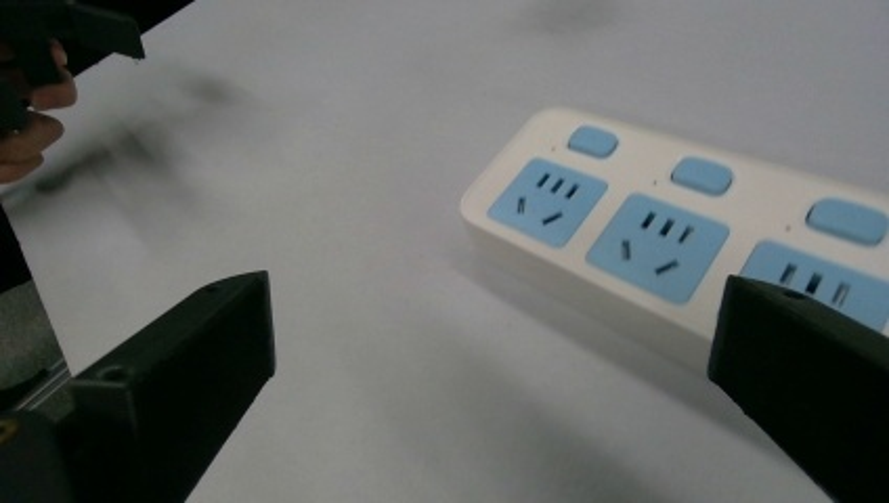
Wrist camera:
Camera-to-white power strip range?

152 millimetres

